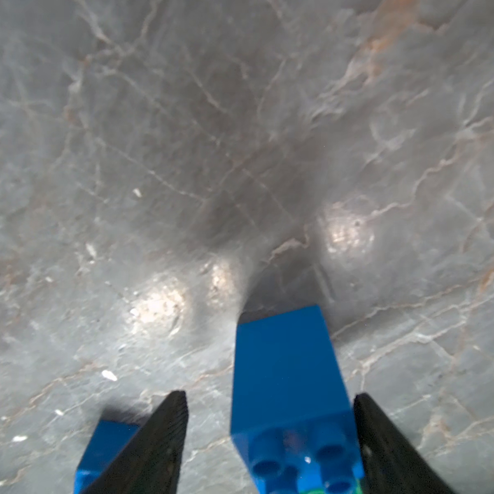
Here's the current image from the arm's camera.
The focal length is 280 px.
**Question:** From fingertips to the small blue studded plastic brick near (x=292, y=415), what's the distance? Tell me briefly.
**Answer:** Straight-line range from the fingertips to the small blue studded plastic brick near (x=292, y=415): 2.8 centimetres.

